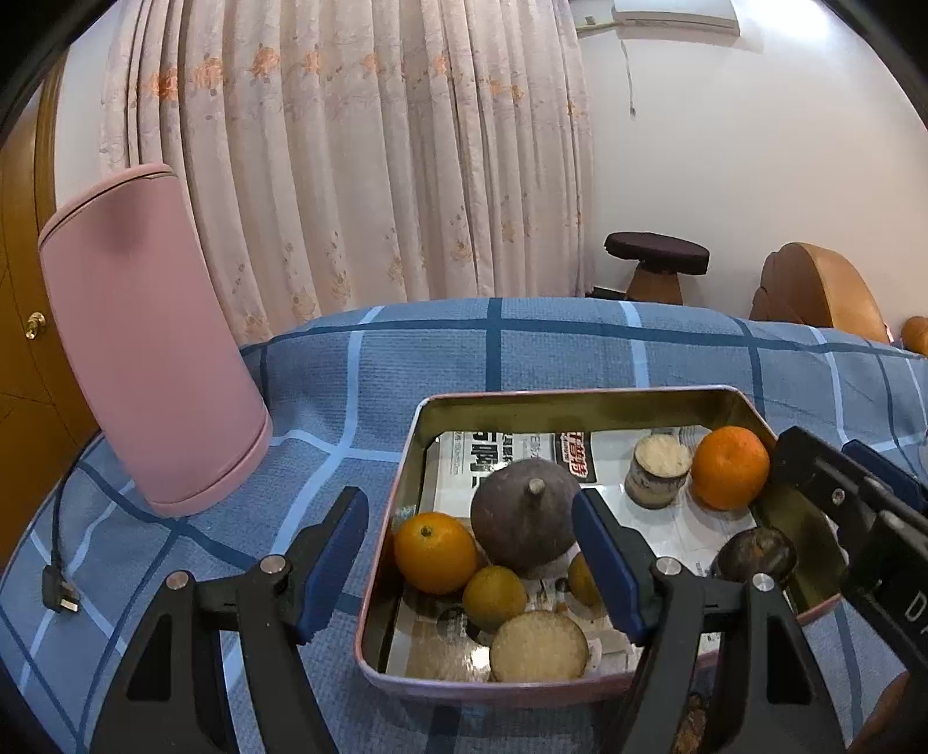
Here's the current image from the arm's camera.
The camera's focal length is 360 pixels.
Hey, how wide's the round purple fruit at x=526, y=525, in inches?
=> 1.9 inches
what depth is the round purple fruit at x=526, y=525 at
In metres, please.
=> 0.132 metres
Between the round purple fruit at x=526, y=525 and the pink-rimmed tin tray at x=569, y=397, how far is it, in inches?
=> 3.4 inches
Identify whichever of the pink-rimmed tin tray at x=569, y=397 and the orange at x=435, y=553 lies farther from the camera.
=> the pink-rimmed tin tray
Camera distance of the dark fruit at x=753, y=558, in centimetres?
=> 10.8 centimetres
